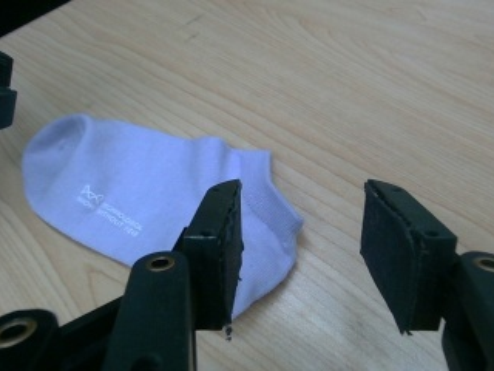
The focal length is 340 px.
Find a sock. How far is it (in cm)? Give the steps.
Position in the image: (119, 178)
Edge pixels: (131, 264), (190, 140)
Apparent size = sqrt((190 - 131)^2 + (264 - 140)^2) = 137 px
Physical size: about 7.9 cm
Distance = focal length * physical size / apparent size = 340 * 7.9 / 137 = 19.6 cm
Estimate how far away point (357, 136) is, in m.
0.197
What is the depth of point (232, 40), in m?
0.269
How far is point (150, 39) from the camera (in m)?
0.285
